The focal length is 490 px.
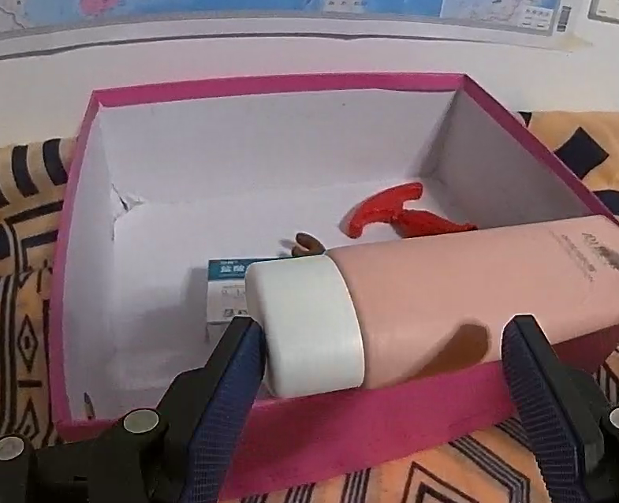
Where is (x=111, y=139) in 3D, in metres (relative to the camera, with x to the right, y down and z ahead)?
(-0.146, -0.076, 0.326)

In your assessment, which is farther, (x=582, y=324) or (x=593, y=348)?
(x=593, y=348)

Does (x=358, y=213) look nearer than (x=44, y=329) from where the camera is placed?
No

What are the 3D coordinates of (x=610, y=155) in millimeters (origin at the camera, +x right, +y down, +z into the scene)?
(343, -105, 472)

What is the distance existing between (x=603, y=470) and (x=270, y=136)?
331 millimetres

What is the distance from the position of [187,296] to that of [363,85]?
19.9 cm

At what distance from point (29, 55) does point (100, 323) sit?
213 mm

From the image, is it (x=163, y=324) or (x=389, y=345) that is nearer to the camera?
(x=389, y=345)

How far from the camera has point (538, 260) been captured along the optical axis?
14.5cm

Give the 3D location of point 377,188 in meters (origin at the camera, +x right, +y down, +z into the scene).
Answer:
(0.058, -0.054, 0.413)

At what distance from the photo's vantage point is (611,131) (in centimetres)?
46.6

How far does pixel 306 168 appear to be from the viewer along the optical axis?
1.280 feet

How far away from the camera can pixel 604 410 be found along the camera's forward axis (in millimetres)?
73

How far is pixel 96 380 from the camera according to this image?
22.0 cm

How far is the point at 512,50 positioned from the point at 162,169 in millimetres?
335

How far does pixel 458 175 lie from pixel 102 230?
288 mm

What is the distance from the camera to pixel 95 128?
0.30m

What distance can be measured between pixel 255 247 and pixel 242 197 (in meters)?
0.06

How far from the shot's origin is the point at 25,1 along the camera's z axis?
0.911 feet

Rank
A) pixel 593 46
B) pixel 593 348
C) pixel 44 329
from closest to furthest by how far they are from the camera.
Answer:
1. pixel 593 348
2. pixel 44 329
3. pixel 593 46

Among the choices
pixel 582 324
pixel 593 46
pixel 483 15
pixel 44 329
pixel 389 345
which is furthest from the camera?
pixel 593 46

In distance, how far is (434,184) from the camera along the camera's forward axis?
0.42m

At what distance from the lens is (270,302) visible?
12.0 cm
